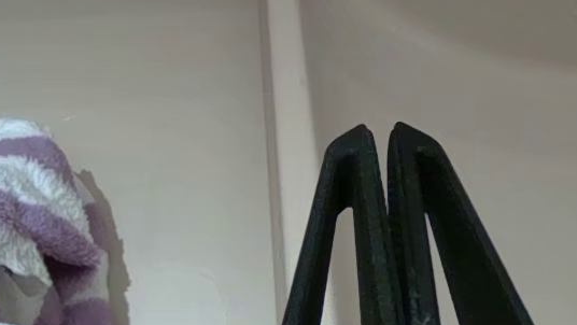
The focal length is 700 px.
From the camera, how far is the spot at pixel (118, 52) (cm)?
around 43.2 cm
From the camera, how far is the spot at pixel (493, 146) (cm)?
around 41.6 cm
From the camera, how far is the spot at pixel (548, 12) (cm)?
around 45.6 cm
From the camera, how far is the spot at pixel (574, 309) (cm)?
around 34.2 cm
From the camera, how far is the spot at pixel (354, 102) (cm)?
around 40.3 cm
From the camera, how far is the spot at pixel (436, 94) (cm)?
around 44.6 cm
